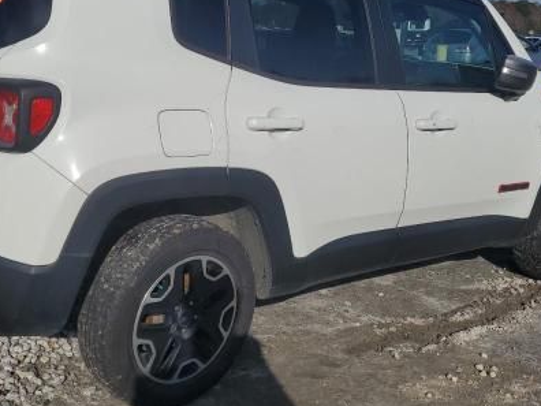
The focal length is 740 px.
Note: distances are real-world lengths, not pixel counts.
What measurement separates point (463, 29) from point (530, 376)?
6.11ft

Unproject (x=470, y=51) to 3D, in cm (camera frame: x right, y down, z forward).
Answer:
(111, -85, 409)

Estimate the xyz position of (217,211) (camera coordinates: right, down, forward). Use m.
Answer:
(-0.23, 0.04, 3.25)

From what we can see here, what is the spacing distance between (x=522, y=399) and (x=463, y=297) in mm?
1302

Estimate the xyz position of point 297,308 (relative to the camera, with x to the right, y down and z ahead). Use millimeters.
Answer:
(153, 604, 4295)

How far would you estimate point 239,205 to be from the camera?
3174mm

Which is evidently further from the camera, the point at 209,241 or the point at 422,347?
the point at 422,347

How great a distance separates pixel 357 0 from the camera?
356 cm

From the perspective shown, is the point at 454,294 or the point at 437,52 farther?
the point at 454,294

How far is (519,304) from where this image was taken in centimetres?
460

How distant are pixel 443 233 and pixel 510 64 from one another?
96 centimetres

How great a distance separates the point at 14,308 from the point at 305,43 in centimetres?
170

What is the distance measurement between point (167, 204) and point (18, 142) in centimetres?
67

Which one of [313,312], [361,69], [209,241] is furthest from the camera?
[313,312]

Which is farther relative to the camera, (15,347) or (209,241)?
(15,347)

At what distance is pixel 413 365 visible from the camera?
145 inches

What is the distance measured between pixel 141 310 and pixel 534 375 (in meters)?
1.98

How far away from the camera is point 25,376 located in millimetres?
3305

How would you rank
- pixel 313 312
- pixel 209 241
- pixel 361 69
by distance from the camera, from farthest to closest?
pixel 313 312 → pixel 361 69 → pixel 209 241

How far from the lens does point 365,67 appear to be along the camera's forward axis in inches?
139

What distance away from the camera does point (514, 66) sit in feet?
12.7

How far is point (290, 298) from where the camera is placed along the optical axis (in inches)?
174

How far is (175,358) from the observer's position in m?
3.09
